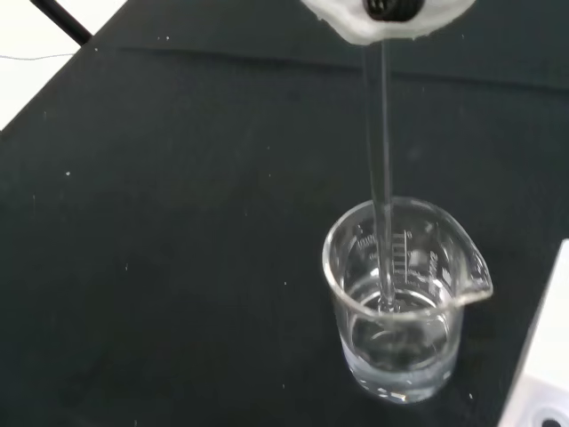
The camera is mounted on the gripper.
- From the camera, how far is the point at <26, 52>, in inches? Round it. Format: JSON
- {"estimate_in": 76}
- Camera-to-point at <326, 364> range, in inches? Round it. Format: JSON
- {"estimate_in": 13}
- dist the point at <326, 364> to the point at <199, 366>, in inches? Round it. Format: JSON
- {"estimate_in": 3}
- How far from the camera would you say the point at <23, 132> is, in inches? Round it. Format: JSON
- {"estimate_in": 21}
- What's the distance from my viewpoint to the point at <187, 275>, in inches? Round it. Format: JSON
- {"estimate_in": 15}
- What's the distance to the point at <199, 366> from the camera position, in inches? Round it. Format: JSON
- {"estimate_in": 13}
- Give me the depth of the point at <530, 390>. In inches, please. Round it. Format: JSON
- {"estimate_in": 9}
- the depth at the point at <438, 406>, in inches? Round it. Format: JSON
- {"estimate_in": 12}
